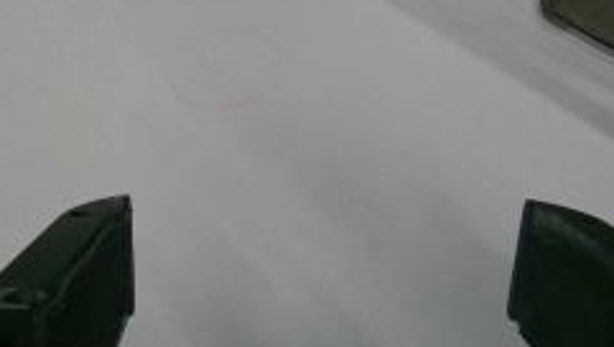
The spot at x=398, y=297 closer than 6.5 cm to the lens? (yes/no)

No

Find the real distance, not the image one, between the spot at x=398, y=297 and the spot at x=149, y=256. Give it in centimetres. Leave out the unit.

6.7

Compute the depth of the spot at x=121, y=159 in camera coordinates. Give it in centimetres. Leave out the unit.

16.8

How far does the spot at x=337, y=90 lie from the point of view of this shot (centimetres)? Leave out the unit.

18.0

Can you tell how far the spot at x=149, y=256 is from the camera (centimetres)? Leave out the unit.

14.9

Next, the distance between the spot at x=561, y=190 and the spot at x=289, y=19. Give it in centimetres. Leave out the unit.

10.7

